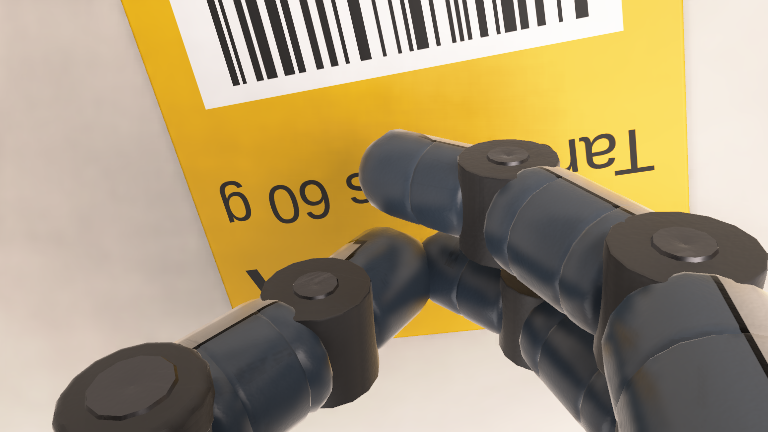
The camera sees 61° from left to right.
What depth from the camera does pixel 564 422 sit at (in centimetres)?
19.8

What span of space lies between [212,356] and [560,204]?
56mm

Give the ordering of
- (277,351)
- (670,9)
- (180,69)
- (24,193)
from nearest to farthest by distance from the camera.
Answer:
(277,351), (670,9), (180,69), (24,193)

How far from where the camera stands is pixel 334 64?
0.159 metres

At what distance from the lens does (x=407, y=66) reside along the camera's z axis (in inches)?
6.16

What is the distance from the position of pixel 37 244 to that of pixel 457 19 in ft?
0.467

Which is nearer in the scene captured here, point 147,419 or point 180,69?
point 147,419

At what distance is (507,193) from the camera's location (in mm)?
95

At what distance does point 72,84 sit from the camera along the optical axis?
173mm

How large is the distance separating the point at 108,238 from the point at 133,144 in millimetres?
33

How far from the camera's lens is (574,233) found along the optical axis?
0.275 ft

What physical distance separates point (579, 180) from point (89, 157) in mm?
142

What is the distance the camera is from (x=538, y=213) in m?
0.089

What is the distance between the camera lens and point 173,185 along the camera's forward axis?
0.182 metres

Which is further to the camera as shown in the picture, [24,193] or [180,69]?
[24,193]

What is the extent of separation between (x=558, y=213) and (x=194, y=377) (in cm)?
5.6

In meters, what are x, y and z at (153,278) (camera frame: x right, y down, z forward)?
(-0.070, 0.019, 0.197)

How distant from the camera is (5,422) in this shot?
0.764 ft

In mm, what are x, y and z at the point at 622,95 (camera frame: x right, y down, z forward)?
(56, -28, 152)

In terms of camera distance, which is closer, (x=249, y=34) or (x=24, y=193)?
(x=249, y=34)

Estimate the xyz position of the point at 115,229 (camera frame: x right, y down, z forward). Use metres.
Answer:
(-0.079, 0.004, 0.191)

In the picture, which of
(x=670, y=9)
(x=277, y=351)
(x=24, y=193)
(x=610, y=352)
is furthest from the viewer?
(x=24, y=193)
